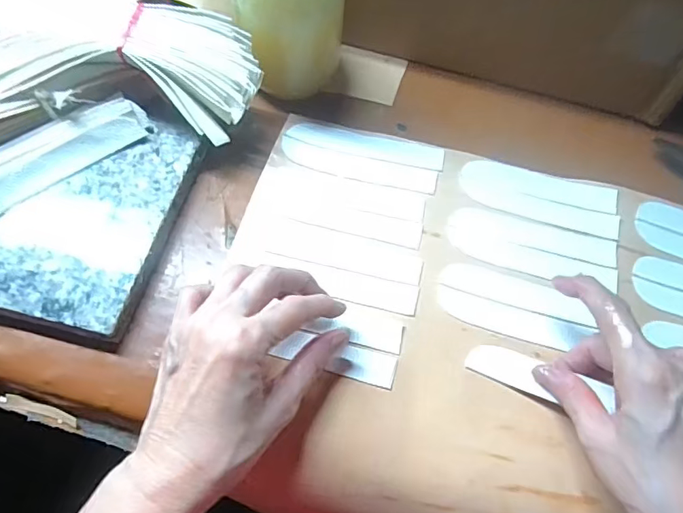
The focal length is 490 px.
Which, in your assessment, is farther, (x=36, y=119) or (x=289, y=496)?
(x=36, y=119)

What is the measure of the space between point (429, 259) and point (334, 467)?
0.15 metres

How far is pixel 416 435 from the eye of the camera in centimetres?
29.9

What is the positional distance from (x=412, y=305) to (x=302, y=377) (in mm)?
100

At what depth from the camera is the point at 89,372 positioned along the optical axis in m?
0.30

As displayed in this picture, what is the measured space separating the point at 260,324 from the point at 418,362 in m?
0.12

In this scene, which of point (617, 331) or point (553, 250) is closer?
point (617, 331)

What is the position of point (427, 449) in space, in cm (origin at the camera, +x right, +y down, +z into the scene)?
(5.2, 11.6, 29.6)

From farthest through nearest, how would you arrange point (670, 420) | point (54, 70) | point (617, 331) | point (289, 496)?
point (54, 70) → point (289, 496) → point (617, 331) → point (670, 420)

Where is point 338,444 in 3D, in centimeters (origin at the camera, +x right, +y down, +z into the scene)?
(-0.2, 11.4, 29.6)

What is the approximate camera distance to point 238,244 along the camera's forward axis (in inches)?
13.71

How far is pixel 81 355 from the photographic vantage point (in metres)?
0.31

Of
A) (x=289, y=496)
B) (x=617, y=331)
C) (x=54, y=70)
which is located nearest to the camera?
(x=617, y=331)

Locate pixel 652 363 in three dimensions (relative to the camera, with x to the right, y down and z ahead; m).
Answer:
(0.153, 0.053, 0.241)

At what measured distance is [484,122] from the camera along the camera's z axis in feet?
1.33

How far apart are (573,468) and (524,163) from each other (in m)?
0.23

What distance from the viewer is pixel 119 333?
1.034 ft

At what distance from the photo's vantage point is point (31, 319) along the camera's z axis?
1.016ft

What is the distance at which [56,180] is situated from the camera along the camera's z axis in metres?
0.34

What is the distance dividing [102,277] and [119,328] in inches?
1.39

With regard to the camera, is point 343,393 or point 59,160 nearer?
point 343,393

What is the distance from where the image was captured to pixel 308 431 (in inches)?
11.63

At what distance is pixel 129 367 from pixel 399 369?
0.17 metres
